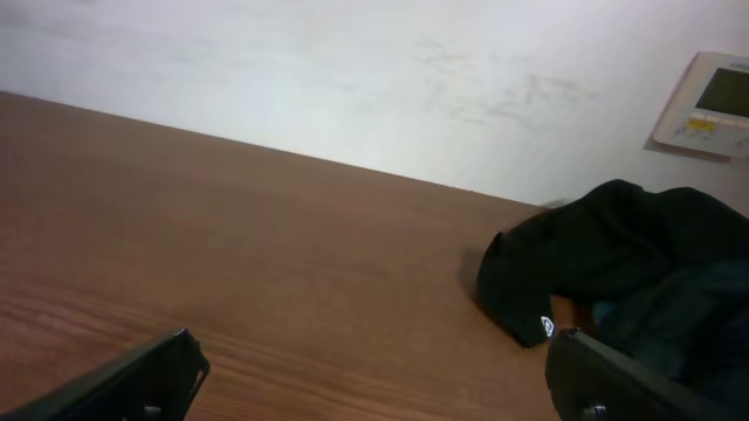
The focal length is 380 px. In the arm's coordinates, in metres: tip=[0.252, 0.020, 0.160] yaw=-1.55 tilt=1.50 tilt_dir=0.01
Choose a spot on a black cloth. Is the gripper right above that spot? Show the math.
Black cloth: at (638, 249)
Going straight down, the gripper lands: below the image
Offset right in the image ≈ 0.296 m
Offset up in the image ≈ 0.256 m
Image right, in the arm's axes = (cos(yaw), sin(yaw)) = (cos(-1.55), sin(-1.55)) = (0.021, -1.000)
Image up, in the arm's axes = (-sin(yaw), cos(yaw)) = (1.000, 0.021)
Move = offset right × image right + offset up × image up = 0.296 × (0.021, -1.000) + 0.256 × (1.000, 0.021) = (0.262, -0.291) m
Goal = tip + move = (0.252, 0.020) + (0.262, -0.291) = (0.514, -0.271) m
Distance to move = √(0.262² + (-0.291)²) = 0.392 m
Lined up (within 0.02 m)? 0.392 ≥ 0.02, so no
